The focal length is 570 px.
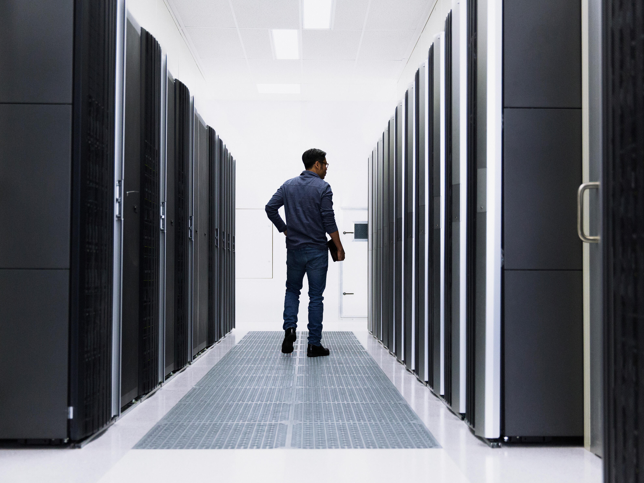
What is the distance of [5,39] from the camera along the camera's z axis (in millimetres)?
2173

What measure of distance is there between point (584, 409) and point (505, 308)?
0.51 meters

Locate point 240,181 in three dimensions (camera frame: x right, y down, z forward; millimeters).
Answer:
(-1177, -873, 8225)

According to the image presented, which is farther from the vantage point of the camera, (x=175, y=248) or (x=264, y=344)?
(x=264, y=344)

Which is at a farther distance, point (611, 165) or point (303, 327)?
point (303, 327)

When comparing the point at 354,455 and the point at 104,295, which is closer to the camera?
the point at 354,455

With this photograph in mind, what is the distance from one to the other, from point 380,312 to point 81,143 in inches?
151

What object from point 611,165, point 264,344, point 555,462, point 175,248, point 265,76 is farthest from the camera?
point 265,76

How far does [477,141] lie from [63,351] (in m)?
1.81

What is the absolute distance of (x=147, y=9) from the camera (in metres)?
4.21

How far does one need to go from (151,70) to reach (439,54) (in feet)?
5.36

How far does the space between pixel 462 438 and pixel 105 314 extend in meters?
1.58

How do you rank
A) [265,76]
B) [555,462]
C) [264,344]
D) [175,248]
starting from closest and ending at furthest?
[555,462] → [175,248] → [264,344] → [265,76]

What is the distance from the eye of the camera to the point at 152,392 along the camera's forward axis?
127 inches

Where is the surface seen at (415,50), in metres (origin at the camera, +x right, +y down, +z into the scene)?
(0.98, -2.01, 5.94)

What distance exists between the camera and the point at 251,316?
819 centimetres

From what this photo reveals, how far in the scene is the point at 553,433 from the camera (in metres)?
2.20

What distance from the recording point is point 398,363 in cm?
433

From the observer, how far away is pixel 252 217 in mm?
8252

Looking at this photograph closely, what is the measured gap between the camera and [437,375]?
307 cm

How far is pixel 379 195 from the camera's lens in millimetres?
5609

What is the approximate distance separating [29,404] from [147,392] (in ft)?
3.42

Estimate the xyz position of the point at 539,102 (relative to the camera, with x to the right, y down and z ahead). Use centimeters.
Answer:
(86, -55, 221)
